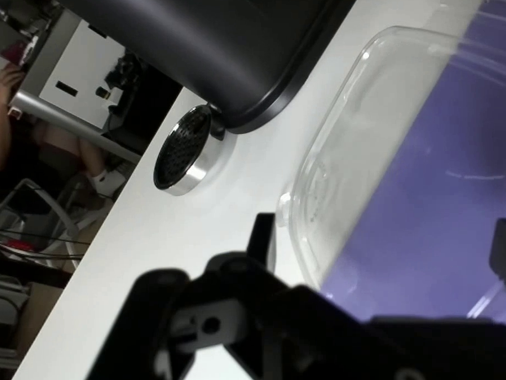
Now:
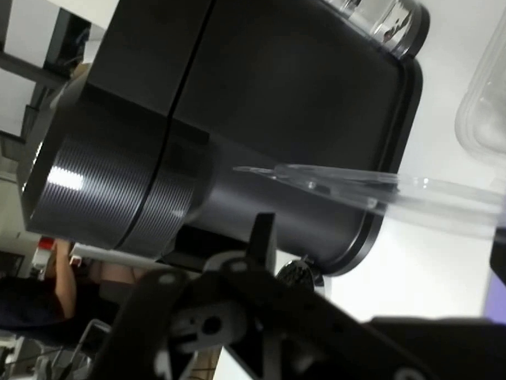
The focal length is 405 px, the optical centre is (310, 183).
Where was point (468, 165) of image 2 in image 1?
[424, 9]
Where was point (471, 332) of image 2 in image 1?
on the gripper
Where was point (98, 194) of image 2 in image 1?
out of view
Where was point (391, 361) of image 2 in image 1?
on the gripper
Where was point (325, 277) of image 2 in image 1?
[227, 132]
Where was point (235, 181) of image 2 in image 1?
out of view
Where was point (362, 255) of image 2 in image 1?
[274, 111]
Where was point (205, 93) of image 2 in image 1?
out of view
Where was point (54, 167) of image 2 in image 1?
out of view
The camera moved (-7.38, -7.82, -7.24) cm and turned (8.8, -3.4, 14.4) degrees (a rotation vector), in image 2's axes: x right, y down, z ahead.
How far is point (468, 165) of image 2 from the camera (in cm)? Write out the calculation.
Same point in image 1: (424, 9)
Lens distortion: small
Corrected for the turn = (424, 9) rotated by (-8.8, 3.4, -14.4) degrees = (405, 52)
Disparity in y = 52 - 165 = -113 px
Pixels from centre = 52 - 183 = -131 px
Depth = (focal length × move down - pixels from centre × move ahead) / disparity = (405 × (-7.82) - (-131) × (-7.24)) / (-113) = (-3167.1 - 948.44) / (-113) = -4115.54 / (-113) = 36.4 cm
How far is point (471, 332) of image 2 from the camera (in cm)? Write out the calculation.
Same point in image 1: it moves with the camera, so can't triangulate
Depth ≈ 9.3 cm
